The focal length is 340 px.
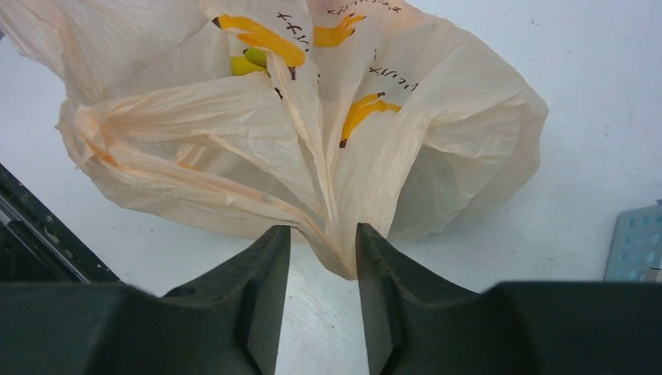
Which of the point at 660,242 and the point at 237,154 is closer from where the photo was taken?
the point at 237,154

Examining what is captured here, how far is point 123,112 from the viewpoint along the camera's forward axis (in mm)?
163

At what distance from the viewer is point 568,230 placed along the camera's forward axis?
318 millimetres

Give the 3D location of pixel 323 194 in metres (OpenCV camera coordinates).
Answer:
(-0.002, 0.004, 0.161)

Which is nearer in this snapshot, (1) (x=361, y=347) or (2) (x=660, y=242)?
(2) (x=660, y=242)

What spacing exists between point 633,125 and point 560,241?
0.447 ft

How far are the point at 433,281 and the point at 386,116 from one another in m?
0.126

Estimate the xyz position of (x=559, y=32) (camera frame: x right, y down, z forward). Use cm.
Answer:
(24.3, -16.3, 35.3)

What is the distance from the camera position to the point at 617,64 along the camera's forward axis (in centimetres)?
33.9

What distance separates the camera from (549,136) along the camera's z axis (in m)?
0.336

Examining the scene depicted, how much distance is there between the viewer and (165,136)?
0.175m

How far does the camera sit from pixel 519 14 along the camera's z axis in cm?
36.2

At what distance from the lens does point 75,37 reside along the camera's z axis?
0.557 ft

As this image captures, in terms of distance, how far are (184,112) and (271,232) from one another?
0.289 ft

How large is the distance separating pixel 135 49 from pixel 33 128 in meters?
0.359

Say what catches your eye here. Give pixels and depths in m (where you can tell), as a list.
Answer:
- bag (235, 149): 0.173 m
- yellow fruit (241, 64)

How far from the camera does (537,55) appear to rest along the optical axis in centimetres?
35.2

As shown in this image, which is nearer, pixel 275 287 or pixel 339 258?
pixel 275 287
